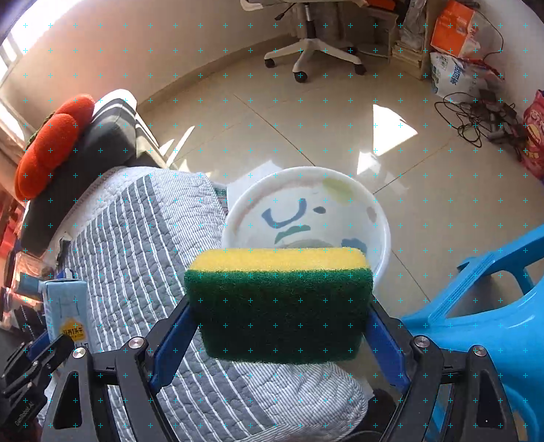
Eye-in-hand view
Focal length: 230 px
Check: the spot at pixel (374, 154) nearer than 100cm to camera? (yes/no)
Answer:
yes
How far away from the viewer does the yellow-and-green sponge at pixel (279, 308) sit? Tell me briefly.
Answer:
The yellow-and-green sponge at pixel (279, 308) sits 9.3cm from the camera.
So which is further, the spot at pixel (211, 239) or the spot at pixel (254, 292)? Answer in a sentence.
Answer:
In terms of distance to the camera, between the spot at pixel (211, 239) and the spot at pixel (254, 292) the larger belongs to the spot at pixel (211, 239).
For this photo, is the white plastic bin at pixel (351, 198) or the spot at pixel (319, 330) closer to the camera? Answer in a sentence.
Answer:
Looking at the white plastic bin at pixel (351, 198) and the spot at pixel (319, 330), what sits nearer the lens is the spot at pixel (319, 330).
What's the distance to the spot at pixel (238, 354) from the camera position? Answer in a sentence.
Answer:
From the look of it, the spot at pixel (238, 354) is 10.3cm from the camera.
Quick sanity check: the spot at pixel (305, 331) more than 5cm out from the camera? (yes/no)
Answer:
yes
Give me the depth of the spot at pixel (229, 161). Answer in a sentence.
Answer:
The distance between the lens and the spot at pixel (229, 161) is 77.2cm.
